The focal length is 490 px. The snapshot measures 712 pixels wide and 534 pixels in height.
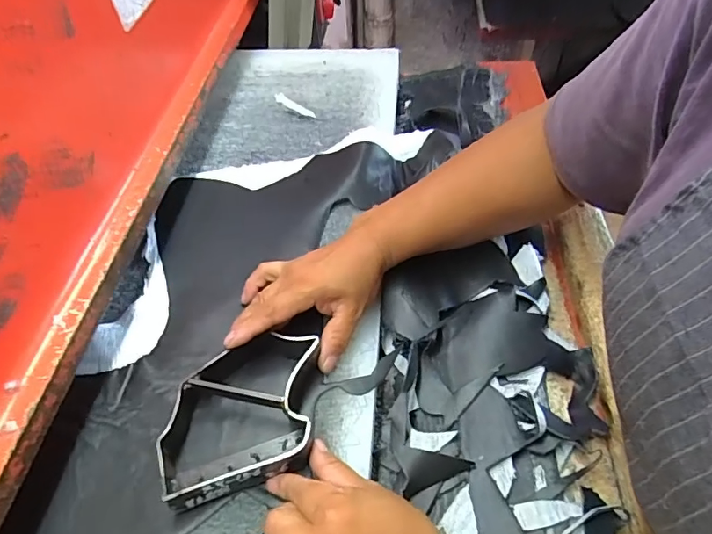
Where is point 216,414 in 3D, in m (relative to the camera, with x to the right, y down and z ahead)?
(-0.114, 0.121, 0.403)

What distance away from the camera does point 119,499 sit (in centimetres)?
35.8

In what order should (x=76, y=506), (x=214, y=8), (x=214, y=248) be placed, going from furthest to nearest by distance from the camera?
(x=214, y=8) → (x=214, y=248) → (x=76, y=506)

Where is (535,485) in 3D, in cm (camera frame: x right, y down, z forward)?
(13.6, 16.5, 37.3)

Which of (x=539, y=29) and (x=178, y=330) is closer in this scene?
(x=178, y=330)

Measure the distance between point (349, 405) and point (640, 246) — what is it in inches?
9.59

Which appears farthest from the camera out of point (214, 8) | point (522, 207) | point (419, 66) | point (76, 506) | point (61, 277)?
point (419, 66)

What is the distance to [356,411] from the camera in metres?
0.40

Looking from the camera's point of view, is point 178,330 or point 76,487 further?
point 178,330

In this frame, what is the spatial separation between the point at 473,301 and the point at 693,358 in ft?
0.83

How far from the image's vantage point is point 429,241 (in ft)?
1.48

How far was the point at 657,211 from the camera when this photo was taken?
25.3 centimetres

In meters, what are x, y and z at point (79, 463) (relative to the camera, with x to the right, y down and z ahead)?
(-0.210, 0.149, 0.375)

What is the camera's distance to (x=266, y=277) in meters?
0.46

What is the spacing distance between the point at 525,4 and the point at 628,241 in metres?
1.69

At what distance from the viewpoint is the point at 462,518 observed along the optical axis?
1.190 ft

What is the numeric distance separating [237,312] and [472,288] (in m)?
0.23

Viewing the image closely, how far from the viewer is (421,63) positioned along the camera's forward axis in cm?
206.0

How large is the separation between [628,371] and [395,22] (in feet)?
6.38

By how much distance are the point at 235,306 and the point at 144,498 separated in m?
0.18

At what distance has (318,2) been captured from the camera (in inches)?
40.79

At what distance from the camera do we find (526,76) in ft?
2.39

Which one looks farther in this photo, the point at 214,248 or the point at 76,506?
the point at 214,248
